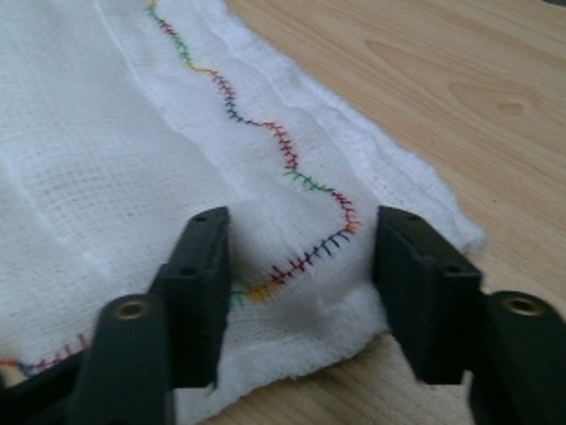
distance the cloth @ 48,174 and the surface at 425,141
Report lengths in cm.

11.9 cm.

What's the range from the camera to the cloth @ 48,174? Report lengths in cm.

8.1 cm.

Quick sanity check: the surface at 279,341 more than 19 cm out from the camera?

No.

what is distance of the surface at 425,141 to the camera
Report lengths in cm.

14.4 cm.

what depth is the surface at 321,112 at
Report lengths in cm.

13.2 cm.

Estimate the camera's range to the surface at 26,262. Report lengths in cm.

7.8 cm.

